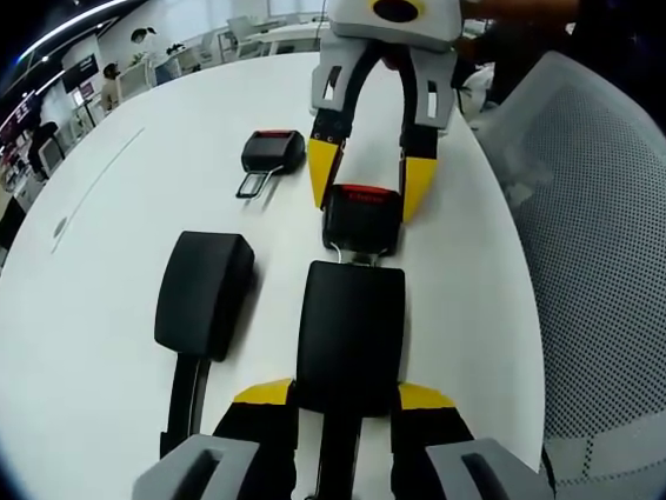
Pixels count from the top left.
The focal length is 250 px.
pixel column 432, row 155 depth (from camera) (inches) ... 5.9
3D dist pixel column 320, row 221 to pixel column 432, row 155 (inches) ... 3.7
pixel column 484, row 426 distance from lens (inches) ... 3.9
closer to viewer pixel column 511, row 368 vs pixel column 320, row 221 ... pixel column 511, row 368
range to pixel column 282, row 71 (inches) ... 16.7
